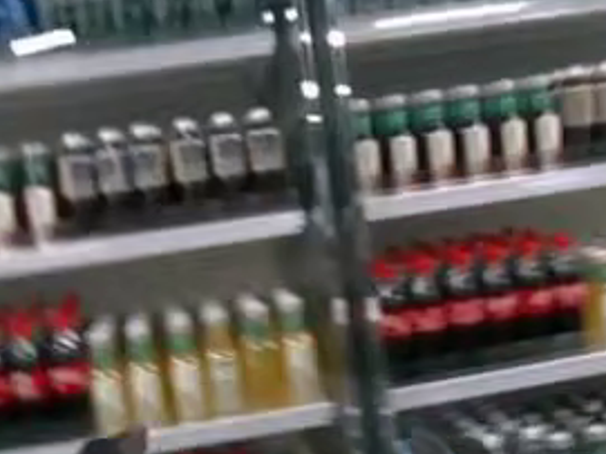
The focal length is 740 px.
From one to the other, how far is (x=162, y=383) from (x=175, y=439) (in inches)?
4.27

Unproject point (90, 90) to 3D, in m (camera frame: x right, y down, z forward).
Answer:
(-0.424, -0.270, 1.450)

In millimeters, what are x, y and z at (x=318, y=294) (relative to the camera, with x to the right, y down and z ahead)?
(26, 122, 1339)

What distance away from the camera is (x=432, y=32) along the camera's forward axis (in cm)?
146.5

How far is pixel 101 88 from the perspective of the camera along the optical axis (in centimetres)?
146.5

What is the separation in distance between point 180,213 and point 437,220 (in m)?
0.628

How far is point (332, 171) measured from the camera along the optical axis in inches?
50.18

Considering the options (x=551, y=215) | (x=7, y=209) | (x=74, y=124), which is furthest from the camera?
(x=551, y=215)

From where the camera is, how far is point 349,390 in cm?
129.3

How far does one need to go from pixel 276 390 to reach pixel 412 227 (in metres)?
0.530

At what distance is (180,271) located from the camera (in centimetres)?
162.8

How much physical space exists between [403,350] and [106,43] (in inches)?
31.96

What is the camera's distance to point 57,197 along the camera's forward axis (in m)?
1.322

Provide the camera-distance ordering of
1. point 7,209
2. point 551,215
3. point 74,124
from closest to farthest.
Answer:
point 7,209
point 74,124
point 551,215

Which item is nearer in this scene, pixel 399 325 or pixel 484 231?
pixel 399 325

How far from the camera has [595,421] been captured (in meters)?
1.549

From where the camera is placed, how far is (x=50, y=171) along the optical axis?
1.319m

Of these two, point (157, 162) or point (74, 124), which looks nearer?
point (157, 162)

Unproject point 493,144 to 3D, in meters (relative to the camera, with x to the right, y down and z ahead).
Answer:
(0.365, -0.158, 1.487)

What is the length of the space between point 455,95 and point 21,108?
86.8 cm

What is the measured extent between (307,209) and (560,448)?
0.672 metres

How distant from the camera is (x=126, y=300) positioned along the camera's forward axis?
1605mm
